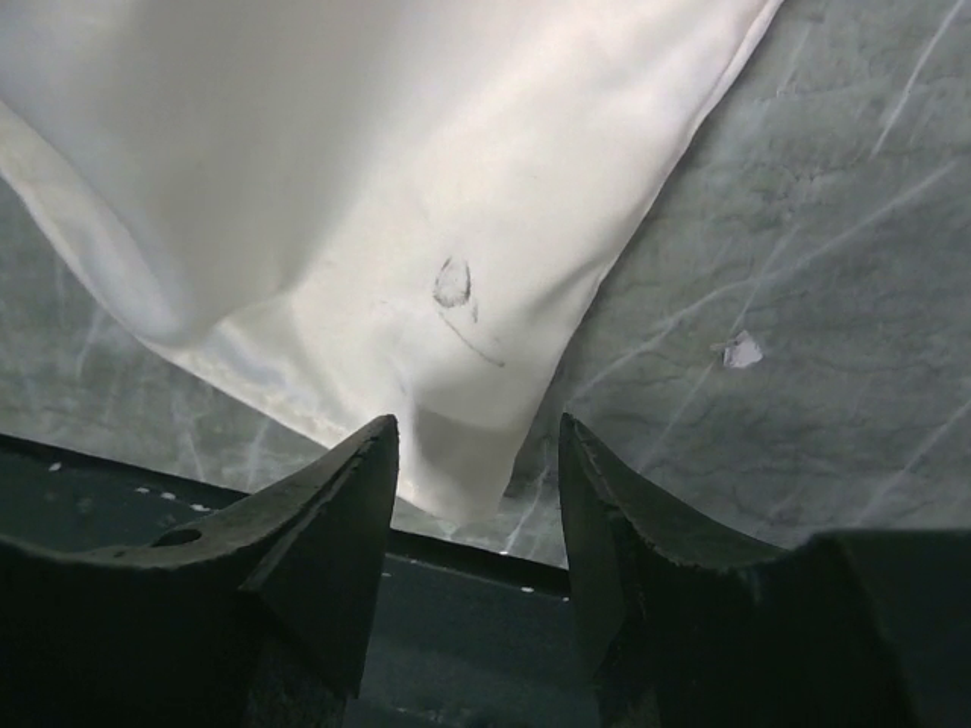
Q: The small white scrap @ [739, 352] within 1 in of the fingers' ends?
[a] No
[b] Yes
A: a
